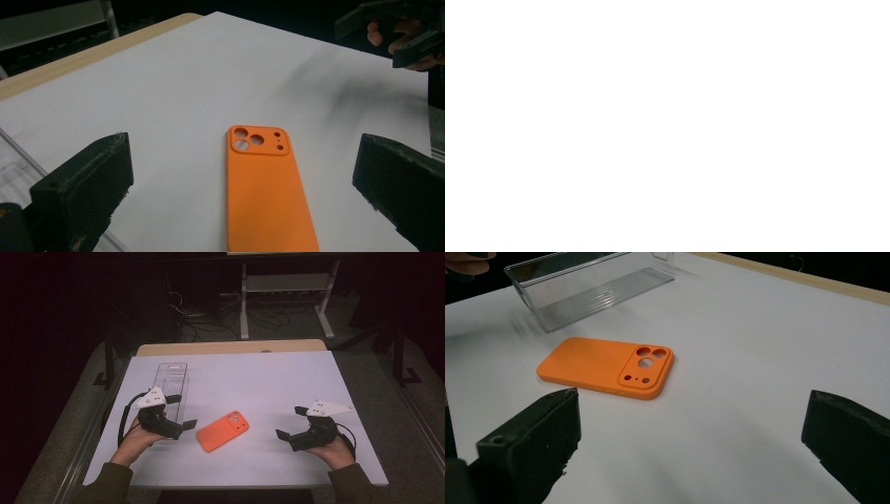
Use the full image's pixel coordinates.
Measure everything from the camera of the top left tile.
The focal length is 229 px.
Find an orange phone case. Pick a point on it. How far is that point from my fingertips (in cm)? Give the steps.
Where the fingertips would meet: at (242, 141), depth ≈ 11.4 cm
Orange phone case: at (266, 189), depth ≈ 21.8 cm
Forward = object depth − fingertip depth = 21.8 − 11.4 = 10.4 cm
Right of the fingertips ≈ 3.2 cm
Down from the fingertips ≈ 5.3 cm
Distance = √(forward² + right² + down²) = √(10.4² + 3.2² + 5.3²) = 12.1 cm
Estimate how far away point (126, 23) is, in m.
2.161
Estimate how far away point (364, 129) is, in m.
0.312
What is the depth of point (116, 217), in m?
0.201
